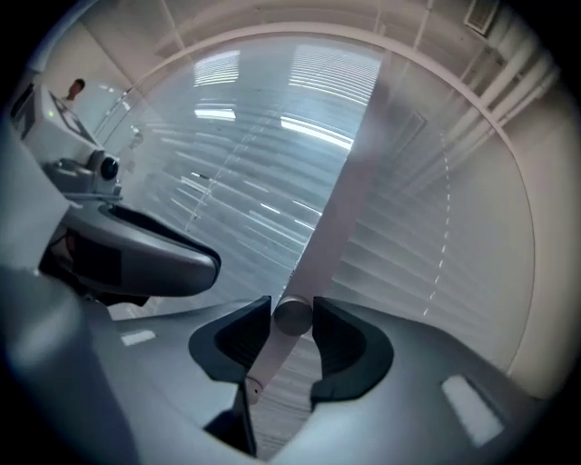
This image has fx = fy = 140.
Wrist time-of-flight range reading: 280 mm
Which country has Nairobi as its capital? Nairobi is the capital of Kenya.
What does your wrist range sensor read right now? The wrist range sensor reads 280 mm.
I want to know how far the spot at pixel (331, 295) is from the camera. (Unit: inches) 5.2
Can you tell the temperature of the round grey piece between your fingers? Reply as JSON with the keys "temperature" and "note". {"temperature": null, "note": "The photo can't show how warm or cold it is."}
At what distance from the camera does the point near (293, 314) appear in inches? 3.8
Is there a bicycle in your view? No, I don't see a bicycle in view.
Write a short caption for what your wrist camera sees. Gripper fingers around a round grey piece
